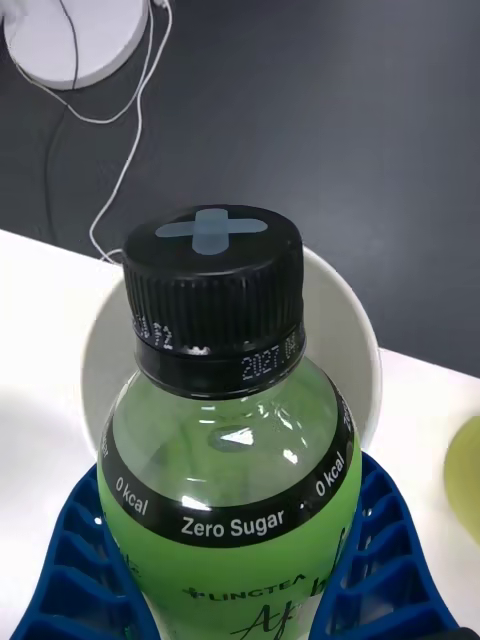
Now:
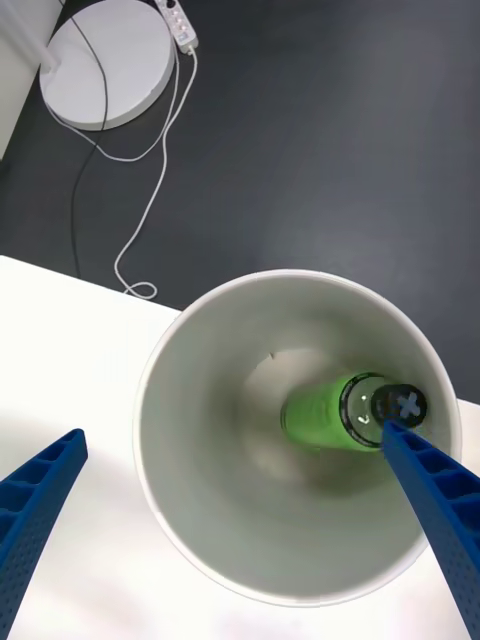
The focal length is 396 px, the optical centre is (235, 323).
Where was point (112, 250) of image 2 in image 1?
[87, 216]
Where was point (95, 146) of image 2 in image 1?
[66, 106]
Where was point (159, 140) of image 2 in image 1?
[133, 100]
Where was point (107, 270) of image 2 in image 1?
[83, 237]
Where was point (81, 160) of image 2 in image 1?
[53, 121]
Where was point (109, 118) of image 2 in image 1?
[80, 76]
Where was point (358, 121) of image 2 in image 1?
[338, 82]
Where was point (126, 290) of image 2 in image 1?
[102, 257]
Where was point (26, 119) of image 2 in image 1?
out of view
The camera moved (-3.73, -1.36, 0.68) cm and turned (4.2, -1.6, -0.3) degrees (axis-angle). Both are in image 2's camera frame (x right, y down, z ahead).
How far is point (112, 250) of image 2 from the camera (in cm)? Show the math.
Match in image 1: (87, 216)
Lens distortion: small
With the camera's turn undone = (87, 216) rotated by (-4.2, 1.6, 0.3) degrees = (102, 247)
Shift in x = 102 − 112 = -10 px
Pixels from centre = 102 − 235 = -133 px
Depth = (focal length × move right − pixels from centre × move ahead) ÷ shift = (396 × (-3.73) − (-133) × 0.68) ÷ (-10) = (-1477.08 − (-90.44)) ÷ (-10) = -1386.64 ÷ (-10) = 138.7 cm
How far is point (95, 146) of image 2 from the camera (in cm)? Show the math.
Match in image 1: (66, 106)
Lens distortion: small
With the camera's turn undone = (66, 106) rotated by (-4.2, 1.6, 0.3) degrees = (86, 144)
Shift in x = 86 − 95 = -9 px, too small to triangulate
Estimated depth ≈ 152.0 cm
